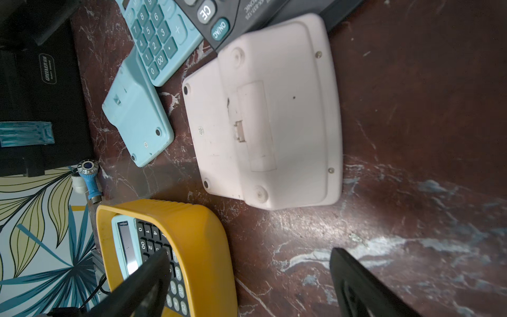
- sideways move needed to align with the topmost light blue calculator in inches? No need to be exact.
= left: 4
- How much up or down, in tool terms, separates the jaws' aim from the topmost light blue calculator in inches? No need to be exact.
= up: 4
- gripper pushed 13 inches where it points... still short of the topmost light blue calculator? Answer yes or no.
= no
